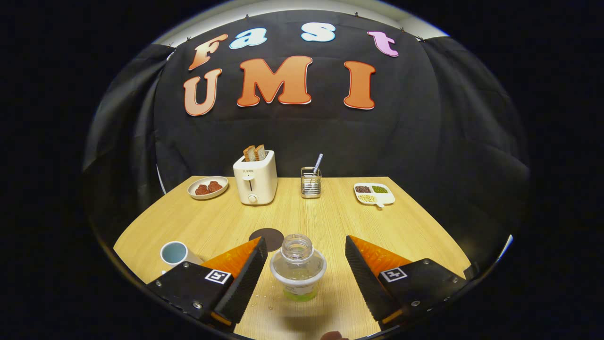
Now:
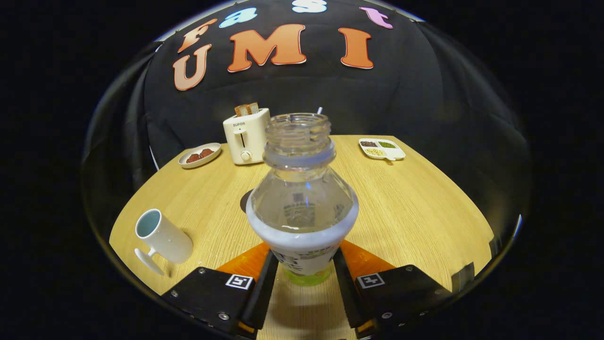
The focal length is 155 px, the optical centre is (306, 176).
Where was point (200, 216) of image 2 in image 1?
[214, 249]
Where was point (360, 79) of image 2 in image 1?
[360, 120]
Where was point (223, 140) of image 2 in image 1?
[230, 176]
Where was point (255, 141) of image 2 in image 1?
[262, 187]
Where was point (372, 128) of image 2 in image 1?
[368, 169]
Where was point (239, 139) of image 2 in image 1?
[247, 184]
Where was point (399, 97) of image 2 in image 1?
[397, 138]
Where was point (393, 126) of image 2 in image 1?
[389, 167]
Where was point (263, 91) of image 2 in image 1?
[269, 129]
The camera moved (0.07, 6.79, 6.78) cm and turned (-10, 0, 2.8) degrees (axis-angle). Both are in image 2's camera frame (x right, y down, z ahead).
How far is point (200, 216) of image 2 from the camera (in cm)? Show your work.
Match in image 1: (214, 249)
Lens distortion: too large to triangulate
Depth by eye ≈ 25.9 cm
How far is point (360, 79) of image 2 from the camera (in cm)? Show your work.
Match in image 1: (360, 120)
Lens distortion: too large to triangulate
Depth by eye ≈ 48.2 cm
